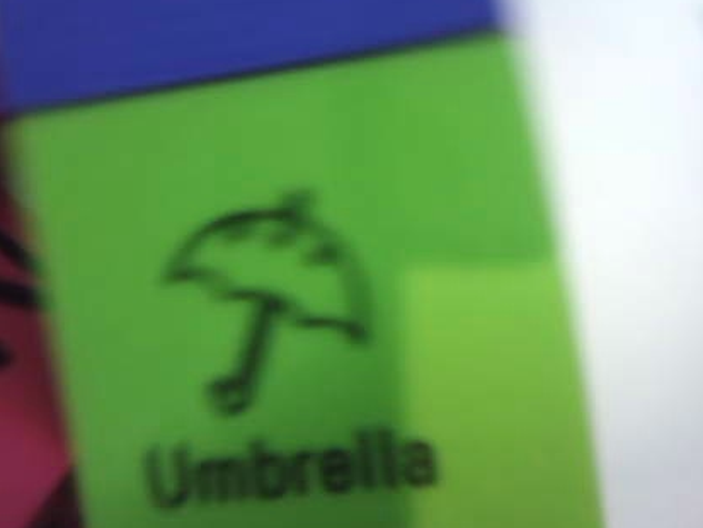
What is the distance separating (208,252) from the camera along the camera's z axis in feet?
0.229

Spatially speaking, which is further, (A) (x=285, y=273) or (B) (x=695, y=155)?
(B) (x=695, y=155)

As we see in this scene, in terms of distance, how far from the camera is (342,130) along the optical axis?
0.065 m

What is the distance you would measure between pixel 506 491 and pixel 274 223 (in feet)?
0.103

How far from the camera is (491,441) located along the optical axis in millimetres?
69

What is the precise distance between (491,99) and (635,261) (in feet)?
0.207

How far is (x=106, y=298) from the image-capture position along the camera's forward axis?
0.071 m

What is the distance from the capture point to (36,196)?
69mm

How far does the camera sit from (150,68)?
0.066m

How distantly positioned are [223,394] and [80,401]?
0.012 m

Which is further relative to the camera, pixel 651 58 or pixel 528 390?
pixel 651 58

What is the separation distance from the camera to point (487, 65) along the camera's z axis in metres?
0.064

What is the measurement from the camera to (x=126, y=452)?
0.238 feet

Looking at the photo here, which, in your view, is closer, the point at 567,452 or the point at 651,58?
the point at 567,452

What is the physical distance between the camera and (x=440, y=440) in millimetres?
69

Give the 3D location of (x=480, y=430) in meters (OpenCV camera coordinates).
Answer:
(0.012, 0.015, 0.069)

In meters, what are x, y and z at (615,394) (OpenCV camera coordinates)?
(0.041, 0.020, 0.119)

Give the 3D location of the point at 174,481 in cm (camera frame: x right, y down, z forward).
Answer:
(-1.6, 1.9, 7.3)
